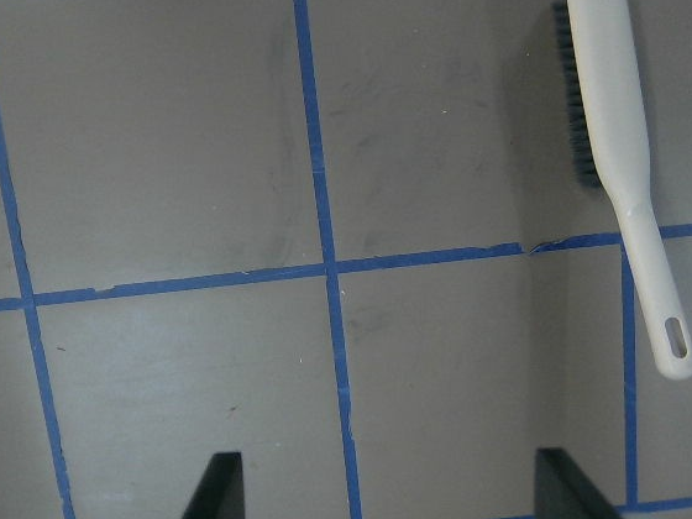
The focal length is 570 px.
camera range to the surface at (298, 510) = 49 centimetres.
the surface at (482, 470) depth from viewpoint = 48 centimetres.
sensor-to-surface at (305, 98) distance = 43 centimetres.
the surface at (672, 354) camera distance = 38 centimetres.
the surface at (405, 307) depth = 46 centimetres.
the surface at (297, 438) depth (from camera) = 48 centimetres.
